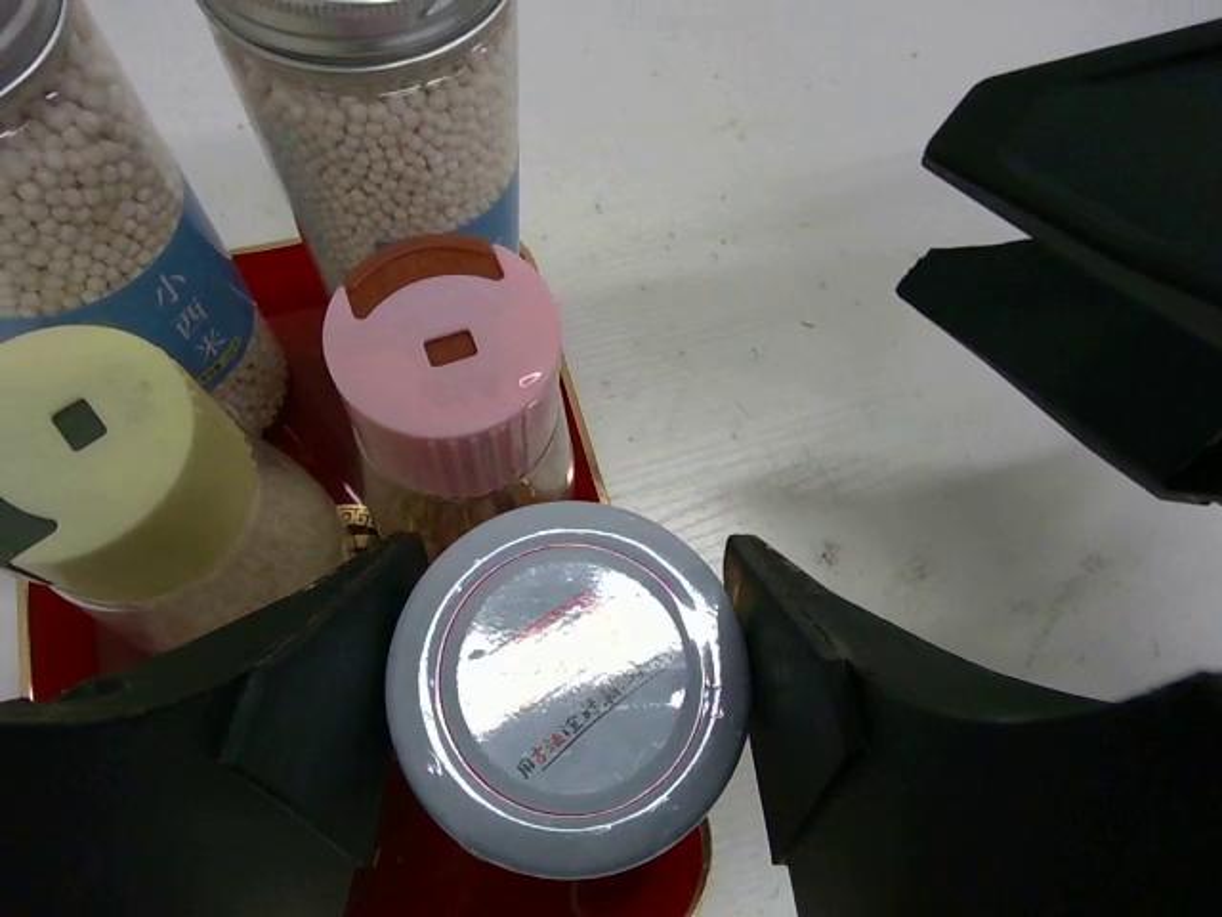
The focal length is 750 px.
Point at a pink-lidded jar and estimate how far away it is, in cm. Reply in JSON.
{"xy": [443, 363], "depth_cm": 14.4}
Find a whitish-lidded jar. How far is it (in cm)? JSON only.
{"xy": [566, 690], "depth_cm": 12.0}
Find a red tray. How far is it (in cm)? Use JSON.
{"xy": [69, 652], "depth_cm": 20.8}
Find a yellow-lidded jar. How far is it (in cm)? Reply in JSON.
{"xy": [107, 459], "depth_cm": 13.1}
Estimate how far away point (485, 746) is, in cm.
11.6
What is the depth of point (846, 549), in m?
0.256
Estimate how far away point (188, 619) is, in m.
0.167
